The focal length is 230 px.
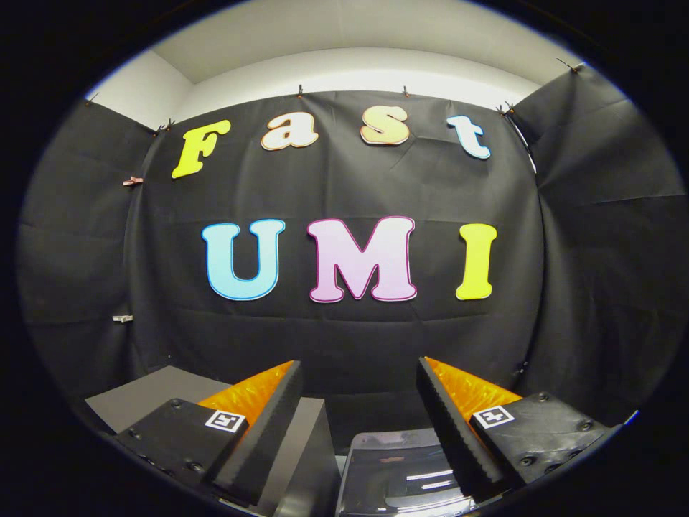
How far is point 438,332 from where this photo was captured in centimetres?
73.9

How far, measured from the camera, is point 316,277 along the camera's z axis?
0.754m

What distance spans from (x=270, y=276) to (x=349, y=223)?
1.095 feet

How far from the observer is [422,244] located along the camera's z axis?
74.6 centimetres

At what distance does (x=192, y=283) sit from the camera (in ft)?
2.458

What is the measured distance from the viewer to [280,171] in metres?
0.757

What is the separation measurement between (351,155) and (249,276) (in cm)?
60.2

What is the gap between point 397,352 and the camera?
0.741 meters

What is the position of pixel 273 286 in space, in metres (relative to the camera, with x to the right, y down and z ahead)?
(-0.243, 0.108, 0.755)

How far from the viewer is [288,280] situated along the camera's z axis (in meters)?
0.756

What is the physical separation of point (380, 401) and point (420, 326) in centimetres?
39.8

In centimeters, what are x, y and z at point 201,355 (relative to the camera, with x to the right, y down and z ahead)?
(-61.5, 45.9, 74.8)

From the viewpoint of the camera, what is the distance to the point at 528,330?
725 millimetres

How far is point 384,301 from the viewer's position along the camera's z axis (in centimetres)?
74.8

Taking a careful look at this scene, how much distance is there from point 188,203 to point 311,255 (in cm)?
56.9

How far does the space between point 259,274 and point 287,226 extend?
210 millimetres

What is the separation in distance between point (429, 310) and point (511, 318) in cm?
39.0

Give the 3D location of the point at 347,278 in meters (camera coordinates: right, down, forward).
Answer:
(0.010, 0.076, 0.752)
